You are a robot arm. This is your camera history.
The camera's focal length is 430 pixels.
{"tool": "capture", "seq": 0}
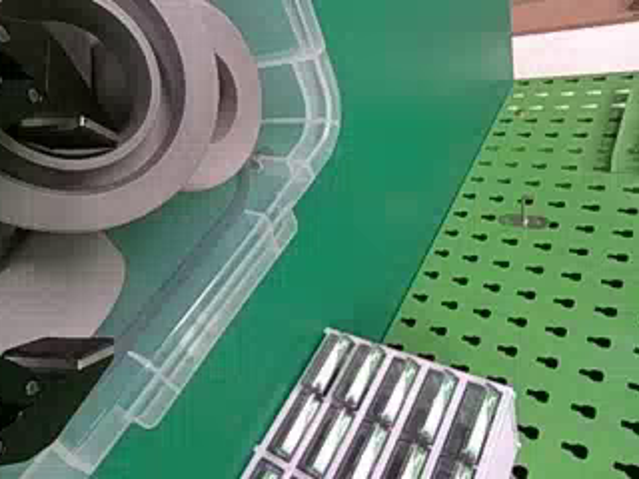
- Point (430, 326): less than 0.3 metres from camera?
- nope
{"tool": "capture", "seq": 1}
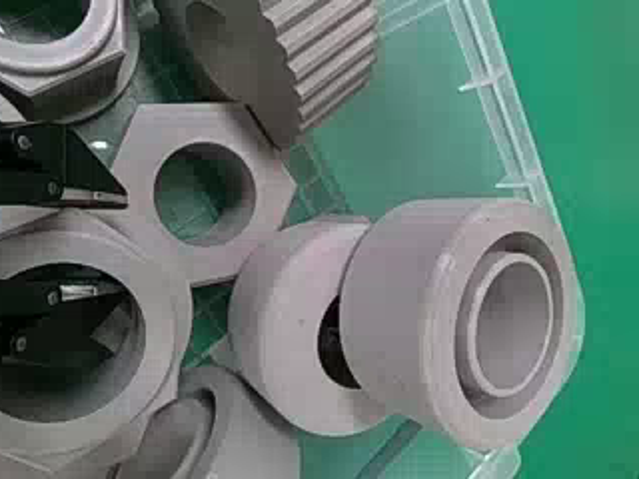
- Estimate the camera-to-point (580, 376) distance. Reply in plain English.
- 0.480 metres, roughly.
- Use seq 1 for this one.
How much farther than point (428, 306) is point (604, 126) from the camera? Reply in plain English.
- Something like 0.326 metres.
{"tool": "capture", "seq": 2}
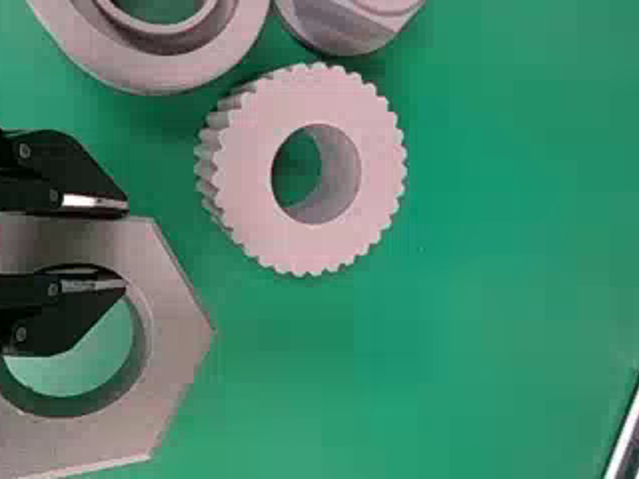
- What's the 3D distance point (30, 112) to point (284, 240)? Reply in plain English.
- My estimate is 0.141 metres.
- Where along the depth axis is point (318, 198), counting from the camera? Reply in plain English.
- About 0.263 metres from the camera.
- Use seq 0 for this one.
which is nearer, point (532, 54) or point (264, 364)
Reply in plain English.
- It looks like point (264, 364) is nearer.
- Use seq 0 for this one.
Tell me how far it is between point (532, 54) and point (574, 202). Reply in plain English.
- Estimated: 0.937 metres.
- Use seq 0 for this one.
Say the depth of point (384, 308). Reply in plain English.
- Somewhere near 0.668 metres.
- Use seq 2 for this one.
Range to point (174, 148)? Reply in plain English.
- Approximately 0.235 metres.
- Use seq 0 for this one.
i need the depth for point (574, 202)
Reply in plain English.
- About 0.736 metres from the camera.
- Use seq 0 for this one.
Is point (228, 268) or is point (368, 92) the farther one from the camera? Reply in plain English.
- Point (368, 92) is farther.
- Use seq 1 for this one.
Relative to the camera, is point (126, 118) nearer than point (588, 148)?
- yep
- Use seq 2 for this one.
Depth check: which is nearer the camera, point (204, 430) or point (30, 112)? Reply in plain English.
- Point (30, 112) is nearer the lens.
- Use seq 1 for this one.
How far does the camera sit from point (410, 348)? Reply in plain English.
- 0.147 metres from the camera.
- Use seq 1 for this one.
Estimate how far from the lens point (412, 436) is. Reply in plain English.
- 0.227 metres from the camera.
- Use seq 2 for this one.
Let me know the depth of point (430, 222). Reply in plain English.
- Close to 0.312 metres.
